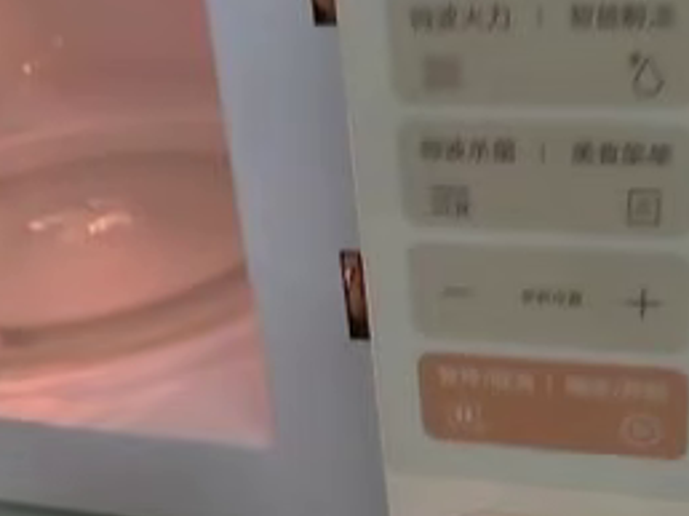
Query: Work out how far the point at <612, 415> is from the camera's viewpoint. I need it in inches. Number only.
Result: 8.7
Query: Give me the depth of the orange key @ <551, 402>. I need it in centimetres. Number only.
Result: 22.5
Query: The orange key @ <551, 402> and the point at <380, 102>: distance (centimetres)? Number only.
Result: 7.4
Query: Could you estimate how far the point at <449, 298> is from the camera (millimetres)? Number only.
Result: 222
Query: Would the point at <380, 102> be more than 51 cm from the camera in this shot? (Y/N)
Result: N
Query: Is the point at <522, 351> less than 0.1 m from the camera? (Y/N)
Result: N
